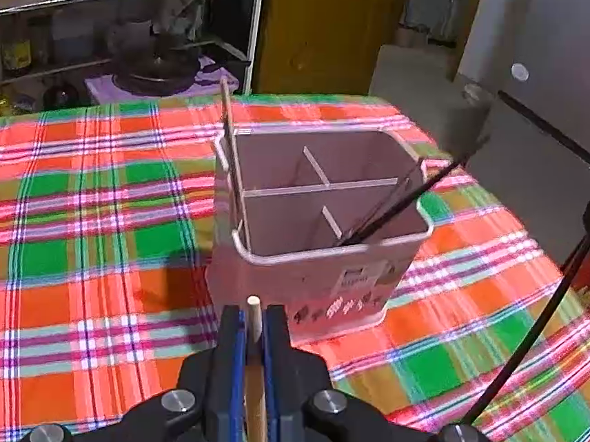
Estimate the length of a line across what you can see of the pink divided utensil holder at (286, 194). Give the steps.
Physical size ~ 17.1 cm
Edge pixels: (313, 340), (327, 129)
Size in pixels = sqrt((327 - 313)**2 + (340 - 129)**2) = 211 px
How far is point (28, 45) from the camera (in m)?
1.291
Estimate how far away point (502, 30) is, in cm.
246.3
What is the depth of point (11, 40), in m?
1.245
